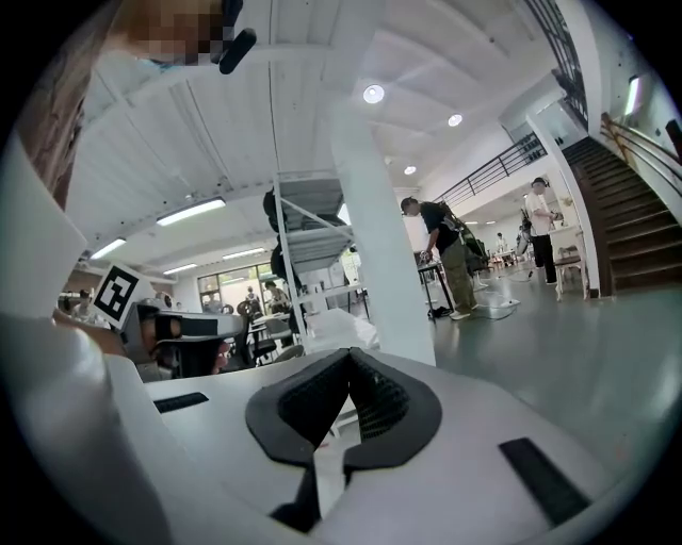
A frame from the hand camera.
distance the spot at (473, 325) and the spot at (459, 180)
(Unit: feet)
20.2
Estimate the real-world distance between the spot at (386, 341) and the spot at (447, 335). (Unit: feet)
3.3
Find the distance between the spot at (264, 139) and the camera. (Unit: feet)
4.8
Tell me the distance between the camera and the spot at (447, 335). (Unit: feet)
4.7
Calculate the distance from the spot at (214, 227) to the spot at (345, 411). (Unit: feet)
13.3
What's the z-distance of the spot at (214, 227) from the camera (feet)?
9.6
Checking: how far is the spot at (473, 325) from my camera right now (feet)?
4.7
